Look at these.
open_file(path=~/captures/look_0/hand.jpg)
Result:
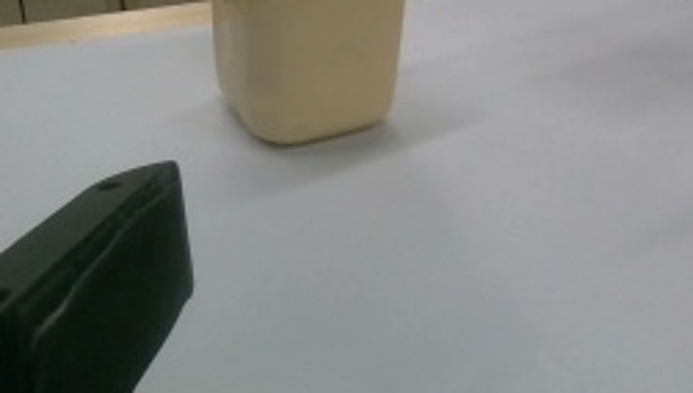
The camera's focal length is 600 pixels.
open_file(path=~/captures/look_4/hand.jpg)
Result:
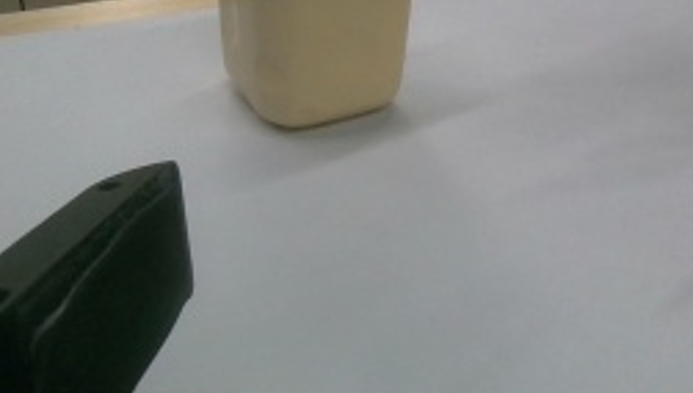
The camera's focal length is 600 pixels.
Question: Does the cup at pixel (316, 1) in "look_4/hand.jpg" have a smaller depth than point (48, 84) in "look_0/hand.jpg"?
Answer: Yes

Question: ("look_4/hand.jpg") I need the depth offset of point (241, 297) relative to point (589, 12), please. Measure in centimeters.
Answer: Roughly -24.6 centimeters

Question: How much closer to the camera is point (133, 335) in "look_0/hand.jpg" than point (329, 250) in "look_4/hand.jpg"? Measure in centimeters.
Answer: 16.7 centimeters

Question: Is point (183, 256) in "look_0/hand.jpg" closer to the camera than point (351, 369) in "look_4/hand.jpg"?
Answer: Yes

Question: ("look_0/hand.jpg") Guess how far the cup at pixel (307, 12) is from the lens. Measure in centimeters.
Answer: Roughly 26.6 centimeters

